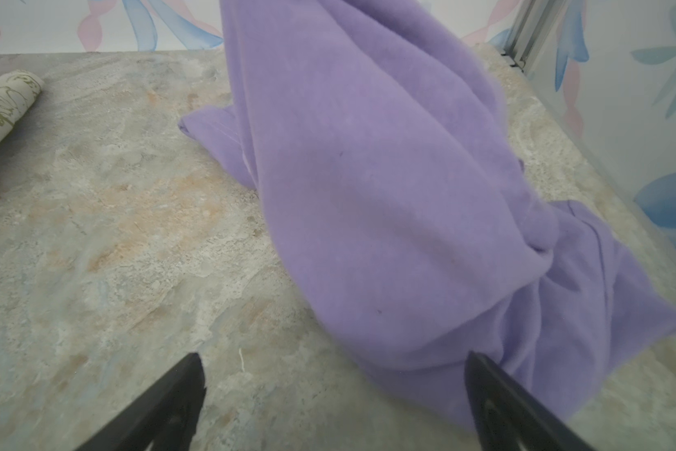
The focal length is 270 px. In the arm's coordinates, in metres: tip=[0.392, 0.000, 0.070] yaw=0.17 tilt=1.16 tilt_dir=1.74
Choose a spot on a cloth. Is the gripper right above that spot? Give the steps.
Cloth: pixel (434, 261)
Spot straight below the gripper: (332, 395)
Offset right in the picture ≈ 0.039 m
Offset up in the picture ≈ 0.031 m
Picture right, in the arm's axes = (cos(yaw), sin(yaw)) = (cos(0.17), sin(0.17)) = (0.986, 0.169)
Picture up, in the arm's axes = (-sin(yaw), cos(yaw)) = (-0.169, 0.986)
Move = offset right × picture right + offset up × picture up = 0.039 × (0.986, 0.169) + 0.031 × (-0.169, 0.986) = (0.033, 0.037) m
New position = tip + move = (0.392, 0.000) + (0.033, 0.037) = (0.425, 0.037) m
Length of the move = √(0.033² + 0.037²) = 0.050 m
Lined up (within 0.02 m)? 0.050 ≥ 0.02, so no
